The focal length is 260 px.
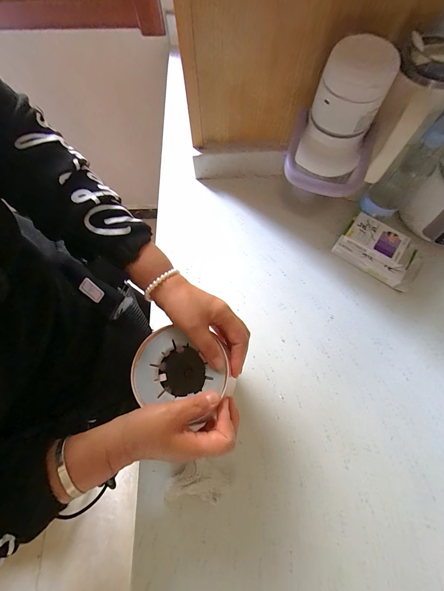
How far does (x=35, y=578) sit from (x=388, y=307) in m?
1.556

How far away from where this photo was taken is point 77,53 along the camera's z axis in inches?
29.90

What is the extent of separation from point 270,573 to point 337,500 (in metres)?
0.130

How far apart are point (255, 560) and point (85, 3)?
4.145 feet

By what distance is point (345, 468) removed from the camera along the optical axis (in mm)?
378

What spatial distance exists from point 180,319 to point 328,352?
0.288m

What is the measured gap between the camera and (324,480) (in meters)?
0.371

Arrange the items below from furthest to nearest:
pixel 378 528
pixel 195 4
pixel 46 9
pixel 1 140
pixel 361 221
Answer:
pixel 46 9
pixel 361 221
pixel 378 528
pixel 195 4
pixel 1 140

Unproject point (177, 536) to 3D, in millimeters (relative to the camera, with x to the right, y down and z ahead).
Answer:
(-62, 332, 354)

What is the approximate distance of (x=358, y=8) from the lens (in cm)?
28.5

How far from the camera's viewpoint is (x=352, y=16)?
1.001ft

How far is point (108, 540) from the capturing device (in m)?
1.013

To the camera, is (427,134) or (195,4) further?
(427,134)

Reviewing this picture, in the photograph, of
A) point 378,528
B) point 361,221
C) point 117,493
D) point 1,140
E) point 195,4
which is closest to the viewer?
point 1,140

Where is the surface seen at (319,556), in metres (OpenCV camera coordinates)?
(0.131, 0.352, 0.347)

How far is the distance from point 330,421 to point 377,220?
13.95 inches

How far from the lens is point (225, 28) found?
13.21 inches

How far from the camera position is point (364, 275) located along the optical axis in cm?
46.6

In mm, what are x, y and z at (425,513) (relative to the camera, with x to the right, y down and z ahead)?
(284, 304, 358)

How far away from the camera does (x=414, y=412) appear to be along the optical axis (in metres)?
0.403

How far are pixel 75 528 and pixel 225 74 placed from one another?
153.4 cm

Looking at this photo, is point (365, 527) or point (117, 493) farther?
point (117, 493)

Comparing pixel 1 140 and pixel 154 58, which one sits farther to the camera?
pixel 154 58
